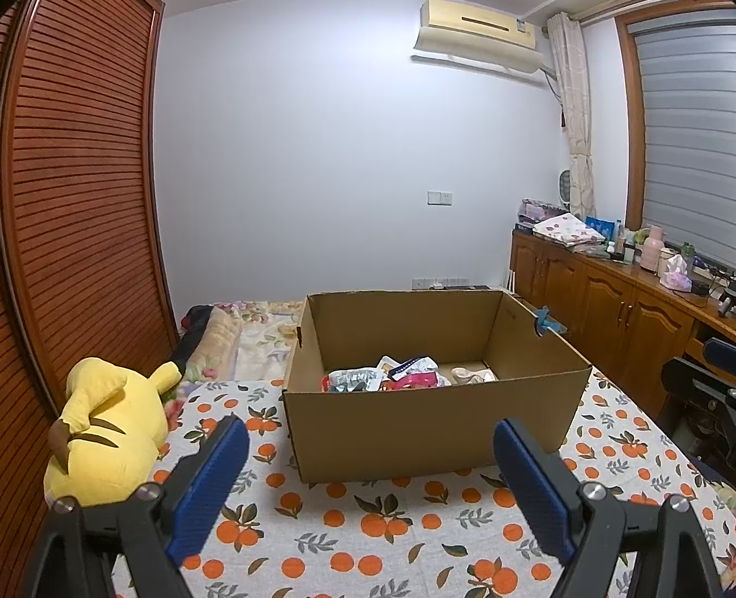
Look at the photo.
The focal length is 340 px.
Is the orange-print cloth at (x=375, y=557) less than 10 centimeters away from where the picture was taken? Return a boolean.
False

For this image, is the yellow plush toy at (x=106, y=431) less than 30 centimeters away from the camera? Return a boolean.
False

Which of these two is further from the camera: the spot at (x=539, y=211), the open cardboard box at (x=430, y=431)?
spot at (x=539, y=211)

